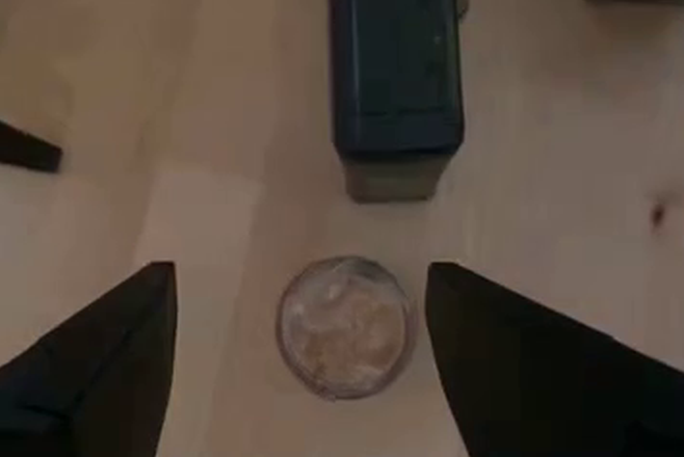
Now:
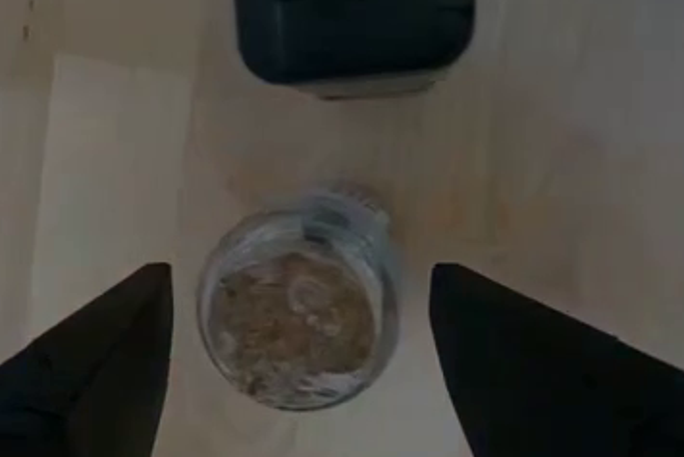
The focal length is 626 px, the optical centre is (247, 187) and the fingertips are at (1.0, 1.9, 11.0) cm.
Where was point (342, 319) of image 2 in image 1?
[381, 320]
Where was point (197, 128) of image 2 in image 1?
[261, 222]
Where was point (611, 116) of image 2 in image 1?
[555, 225]
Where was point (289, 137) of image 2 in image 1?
[329, 232]
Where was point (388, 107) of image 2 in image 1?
[401, 213]
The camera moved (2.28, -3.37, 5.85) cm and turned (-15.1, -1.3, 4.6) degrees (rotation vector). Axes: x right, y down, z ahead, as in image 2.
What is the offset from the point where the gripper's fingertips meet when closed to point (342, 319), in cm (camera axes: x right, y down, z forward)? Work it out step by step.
In image 1: (381, 320)
Lens distortion: small
Corrected for the turn = (381, 320) rotated by (15.1, 1.3, -4.6) degrees = (397, 142)
Shift in y = 142 - 319 = -177 px
Pixels from centre = 142 - 187 = -45 px
Depth = (focal length * move down - pixels from centre * move ahead) / shift = (626 * (-3.37) - (-45) * 5.85) / (-177) = (-2109.62 - (-263.25)) / (-177) = -1846.37 / (-177) = 10.4 cm
Right of the camera = (x - centre x) * depth / focal length = (342 - 247) * 10.4 / 626 = 1.6 cm
Down from the camera = (y - centre y) * depth / focal length = (319 - 187) * 10.4 / 626 = 2.2 cm
Offset = (right, down, depth) - fingertips = (1.6, 2.2, 10.4) - (1.0, 1.9, 11.0) = (0.6, 0.3, -0.6) cm
Between the fingers? yes
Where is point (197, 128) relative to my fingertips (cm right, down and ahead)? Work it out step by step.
In image 1: (261, 222)
Lens distortion: small
Corrected for the turn = (261, 222) rotated by (15.1, 1.3, -4.6) degrees = (272, 53)
Shift in x = 272 - 197 = 75 px
Pixels from centre = 272 - 247 = 25 px
Depth = (focal length * move right - pixels from centre * move ahead) / shift = (626 * 2.28 - 25 * 5.85) / 75 = (1427.28 - 146.25) / 75 = 1281.03 / 75 = 17.1 cm
Right of the camera = (x - centre x) * depth / focal length = (197 - 247) * 17.1 / 626 = -1.4 cm
Down from the camera = (y - centre y) * depth / focal length = (128 - 187) * 17.1 / 626 = -1.6 cm
Offset = (right, down, depth) - fingertips = (-1.4, -1.6, 17.1) - (1.0, 1.9, 11.0) = (-2.4, -3.5, 6.1) cm
Between the fingers? no
